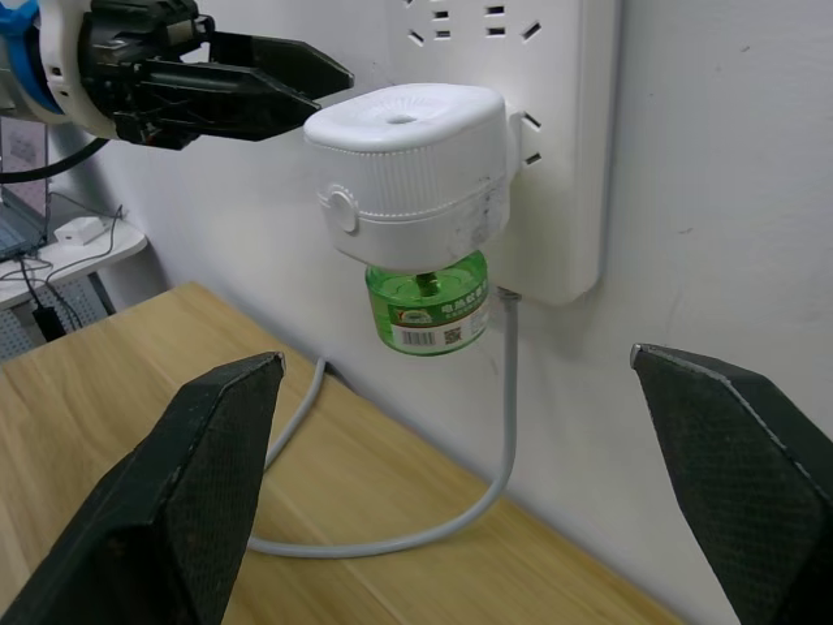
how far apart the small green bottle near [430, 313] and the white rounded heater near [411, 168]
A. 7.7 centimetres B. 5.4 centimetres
B
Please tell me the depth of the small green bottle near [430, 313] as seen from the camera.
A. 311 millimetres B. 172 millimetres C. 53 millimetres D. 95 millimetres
B
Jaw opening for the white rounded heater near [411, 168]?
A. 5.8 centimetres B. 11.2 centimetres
A
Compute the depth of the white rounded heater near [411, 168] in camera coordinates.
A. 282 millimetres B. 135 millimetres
B
